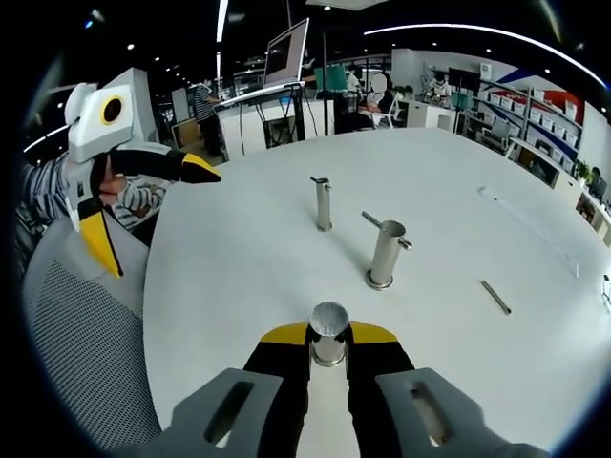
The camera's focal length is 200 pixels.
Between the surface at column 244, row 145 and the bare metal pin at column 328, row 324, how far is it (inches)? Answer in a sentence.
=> Going straight from the bare metal pin at column 328, row 324 to the surface at column 244, row 145 covers 81.4 in.
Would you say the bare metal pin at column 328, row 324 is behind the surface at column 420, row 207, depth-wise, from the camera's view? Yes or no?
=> no
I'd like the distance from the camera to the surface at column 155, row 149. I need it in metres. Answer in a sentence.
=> The surface at column 155, row 149 appears at a camera distance of 0.146 m.
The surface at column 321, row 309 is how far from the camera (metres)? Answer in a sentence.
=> The surface at column 321, row 309 appears at a camera distance of 0.101 m.
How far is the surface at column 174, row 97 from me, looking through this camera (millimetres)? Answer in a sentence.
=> The camera sees the surface at column 174, row 97 at a depth of 2854 mm.
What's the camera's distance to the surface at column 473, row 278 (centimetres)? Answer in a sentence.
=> From where the picture was taken, the surface at column 473, row 278 is about 16.8 cm away.
